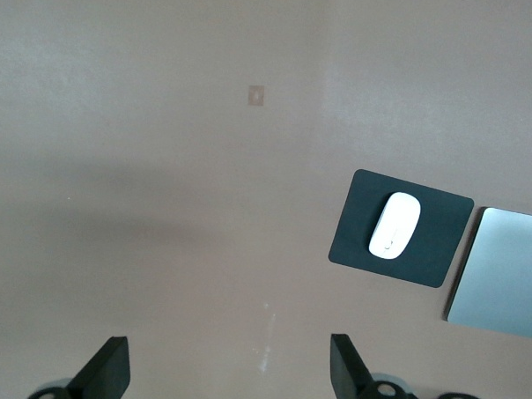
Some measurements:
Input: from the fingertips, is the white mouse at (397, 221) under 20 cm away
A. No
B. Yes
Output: A
